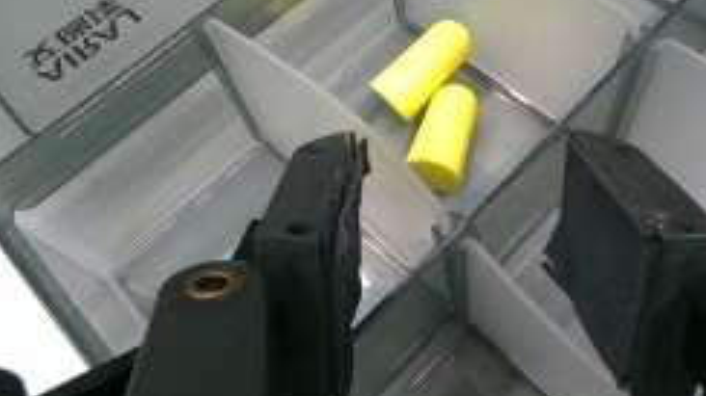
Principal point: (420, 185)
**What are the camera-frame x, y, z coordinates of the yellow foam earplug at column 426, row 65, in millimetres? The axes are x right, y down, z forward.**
(2, -27, 139)

